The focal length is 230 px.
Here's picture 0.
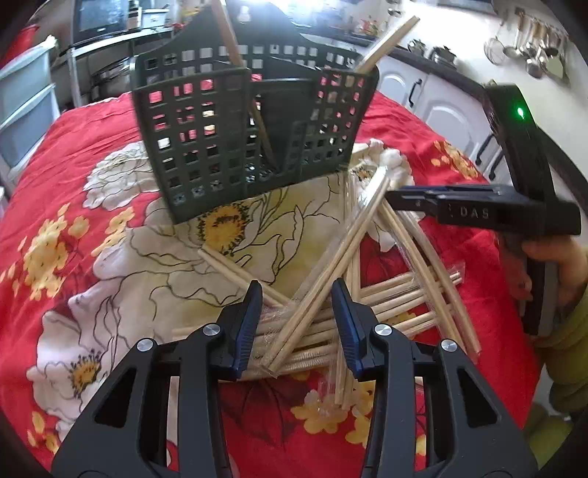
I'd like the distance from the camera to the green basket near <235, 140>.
About 13.1 centimetres
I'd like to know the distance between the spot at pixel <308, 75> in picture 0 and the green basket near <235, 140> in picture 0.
About 6.6 centimetres
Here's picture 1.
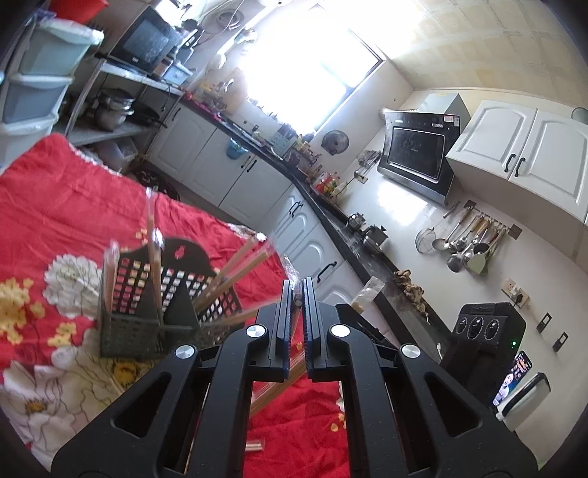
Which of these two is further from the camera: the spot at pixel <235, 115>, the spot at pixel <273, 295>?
The spot at pixel <235, 115>
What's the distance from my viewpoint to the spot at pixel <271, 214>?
About 201.1 centimetres
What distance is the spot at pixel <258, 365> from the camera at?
About 6.6 centimetres
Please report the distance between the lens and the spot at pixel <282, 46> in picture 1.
About 190.6 centimetres
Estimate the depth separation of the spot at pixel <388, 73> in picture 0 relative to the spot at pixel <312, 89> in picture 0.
About 65.1 centimetres
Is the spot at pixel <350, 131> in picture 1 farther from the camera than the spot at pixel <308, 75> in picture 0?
Yes
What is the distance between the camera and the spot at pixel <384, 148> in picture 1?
About 185.0 centimetres
